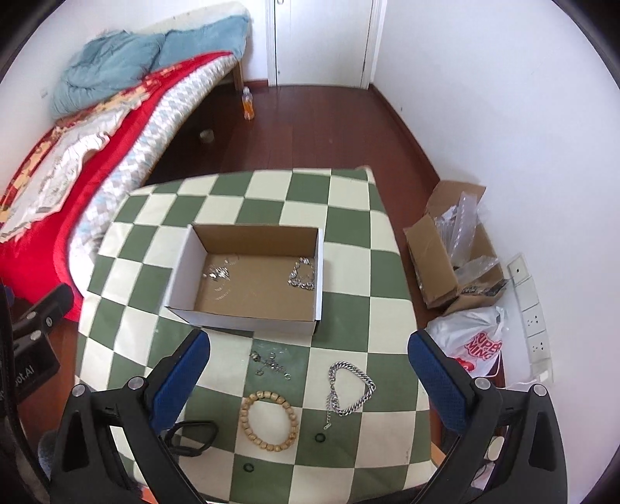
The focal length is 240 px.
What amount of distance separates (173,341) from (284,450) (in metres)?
0.208

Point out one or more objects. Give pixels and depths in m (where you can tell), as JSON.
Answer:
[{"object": "green-and-cream checkered table", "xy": [349, 240], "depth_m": 0.376}, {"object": "silver chain bracelet", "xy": [351, 388]}, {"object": "black band", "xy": [192, 438]}, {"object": "open cardboard box", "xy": [248, 318], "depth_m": 0.242}, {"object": "wooden bead bracelet", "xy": [269, 421]}, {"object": "white plastic bag", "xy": [471, 341], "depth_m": 0.558}]

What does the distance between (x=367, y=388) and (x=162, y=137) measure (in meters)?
0.869

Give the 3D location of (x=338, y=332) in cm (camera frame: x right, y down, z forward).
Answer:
(4.0, 9.1, 30.6)

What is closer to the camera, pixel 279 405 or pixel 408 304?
pixel 279 405

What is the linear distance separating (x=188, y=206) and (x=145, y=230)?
0.100m

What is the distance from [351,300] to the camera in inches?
12.92

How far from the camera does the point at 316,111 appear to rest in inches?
58.00

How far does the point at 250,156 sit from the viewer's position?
1173 mm

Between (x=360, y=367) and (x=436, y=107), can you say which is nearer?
(x=360, y=367)

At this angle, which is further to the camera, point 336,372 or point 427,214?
point 427,214

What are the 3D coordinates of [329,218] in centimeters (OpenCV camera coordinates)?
(3.5, -7.4, 39.7)

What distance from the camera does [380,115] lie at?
4.952 ft

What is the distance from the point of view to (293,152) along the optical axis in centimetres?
119.8

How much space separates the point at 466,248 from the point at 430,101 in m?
0.866

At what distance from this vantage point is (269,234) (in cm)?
31.3

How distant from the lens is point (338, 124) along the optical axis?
1.385 m

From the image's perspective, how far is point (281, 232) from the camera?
31.0 centimetres
